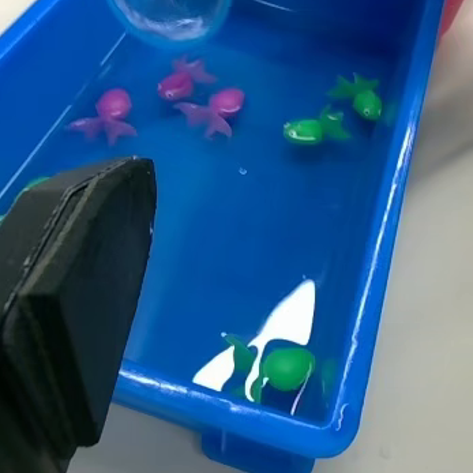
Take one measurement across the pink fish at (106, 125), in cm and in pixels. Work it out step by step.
Real size ≈ 2.9 cm
Opposite edges: (91, 139), (132, 103)
Size in pixels = √((132 - 91)² + (139 - 103)²) = 55 px
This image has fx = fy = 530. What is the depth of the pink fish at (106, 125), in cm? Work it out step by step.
Depth = focal length · real size / size in pixels = 530 · 2.9 / 55 = 27.9 cm
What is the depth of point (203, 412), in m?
0.160
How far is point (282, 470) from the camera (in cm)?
20.1
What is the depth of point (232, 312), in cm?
23.6
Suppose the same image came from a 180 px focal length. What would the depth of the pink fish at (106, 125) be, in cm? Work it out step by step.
Depth = focal length · real size / size in pixels = 180 · 2.9 / 55 = 9.5 cm
